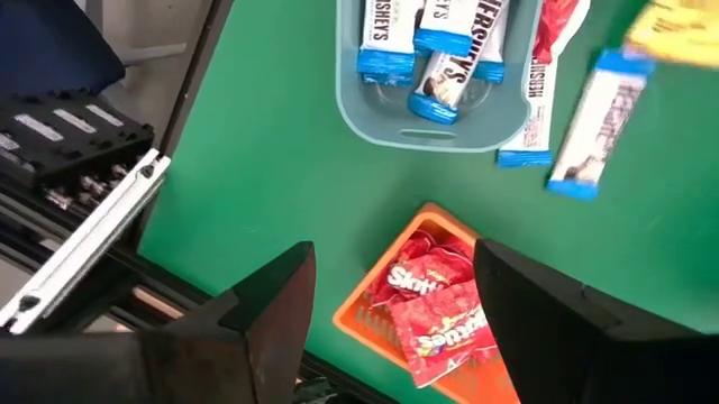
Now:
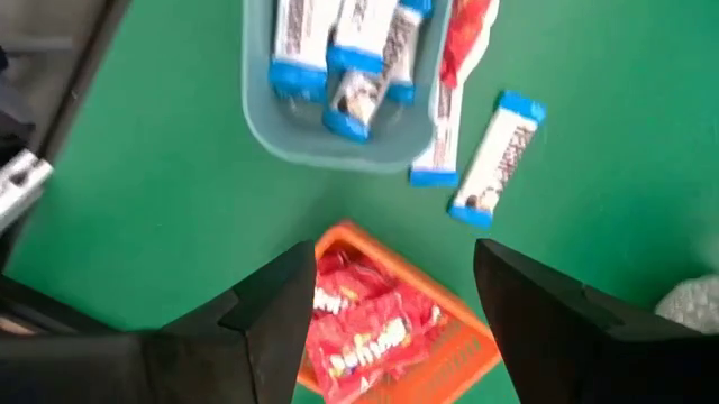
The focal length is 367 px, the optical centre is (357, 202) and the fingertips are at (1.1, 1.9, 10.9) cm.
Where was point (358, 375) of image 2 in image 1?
[446, 356]
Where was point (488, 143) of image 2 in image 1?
[585, 109]
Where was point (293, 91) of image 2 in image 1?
[380, 78]
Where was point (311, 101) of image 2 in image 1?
[398, 87]
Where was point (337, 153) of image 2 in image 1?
[426, 137]
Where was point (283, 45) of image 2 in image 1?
[371, 33]
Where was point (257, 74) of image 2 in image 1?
[347, 64]
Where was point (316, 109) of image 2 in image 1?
[402, 95]
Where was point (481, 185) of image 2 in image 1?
[581, 155]
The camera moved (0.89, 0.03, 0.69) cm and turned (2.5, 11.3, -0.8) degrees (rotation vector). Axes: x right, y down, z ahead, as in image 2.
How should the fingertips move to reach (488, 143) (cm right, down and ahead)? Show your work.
Match in image 1: (585, 109)
Lens distortion: small
Without the rotation = (585, 109) rotated by (-2.5, -11.3, 0.8) degrees = (494, 136)
Shift in y = 136 - 143 = -7 px, too small to triangulate
Depth by eye ≈ 25.3 cm
Right of the camera = (x - centre x) * depth / focal length = (488 - 357) * 25.3 / 367 = 9.0 cm
Down from the camera = (y - centre y) * depth / focal length = (143 - 202) * 25.3 / 367 = -4.1 cm
Offset = (right, down, depth) - fingertips = (9.0, -4.1, 25.3) - (1.1, 1.9, 10.9) = (7.9, -6.0, 14.4) cm
Is that point where the fingertips would close? no
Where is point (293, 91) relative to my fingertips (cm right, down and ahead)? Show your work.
Match in image 1: (380, 78)
Lens distortion: small
Without the rotation = (380, 78) rotated by (-2.5, -11.3, 0.8) degrees = (309, 95)
Shift in x = 309 - 293 = 16 px
Pixels from centre = 309 - 357 = -48 px
Depth = (focal length * move right - pixels from centre * move ahead) / shift = (367 * 0.89 - (-48) * 0.69) / 16 = (326.63 - (-33.12)) / 16 = 359.75 / 16 = 22.5 cm
Right of the camera = (x - centre x) * depth / focal length = (293 - 357) * 22.5 / 367 = -3.9 cm
Down from the camera = (y - centre y) * depth / focal length = (91 - 202) * 22.5 / 367 = -6.8 cm
Offset = (right, down, depth) - fingertips = (-3.9, -6.8, 22.5) - (1.1, 1.9, 10.9) = (-5.0, -8.7, 11.6) cm
Is that point where the fingertips would close? no
